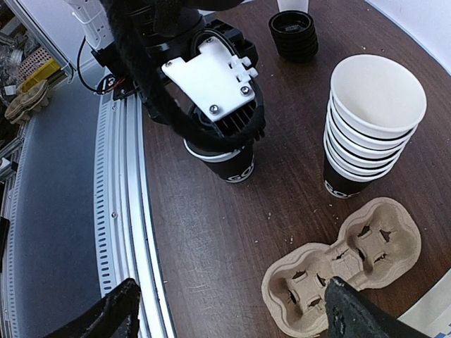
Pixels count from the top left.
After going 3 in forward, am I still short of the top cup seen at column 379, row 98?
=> yep
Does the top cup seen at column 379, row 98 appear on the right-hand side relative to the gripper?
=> yep
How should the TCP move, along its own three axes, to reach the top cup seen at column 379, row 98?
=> 4.9 in right, 2.9 in up and 4.6 in forward
